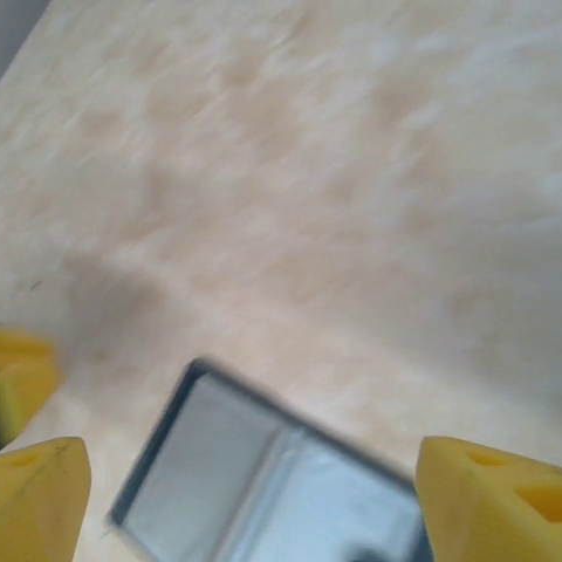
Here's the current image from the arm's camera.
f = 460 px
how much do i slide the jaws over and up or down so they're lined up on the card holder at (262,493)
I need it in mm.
right 6, then down 120

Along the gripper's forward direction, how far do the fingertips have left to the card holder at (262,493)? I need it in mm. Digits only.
92

